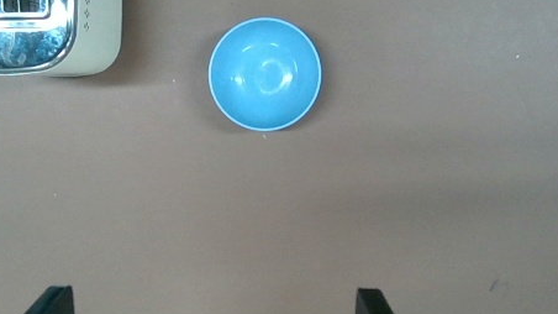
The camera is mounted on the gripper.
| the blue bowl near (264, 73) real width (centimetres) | 14.0 |
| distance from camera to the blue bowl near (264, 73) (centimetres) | 61.5 |
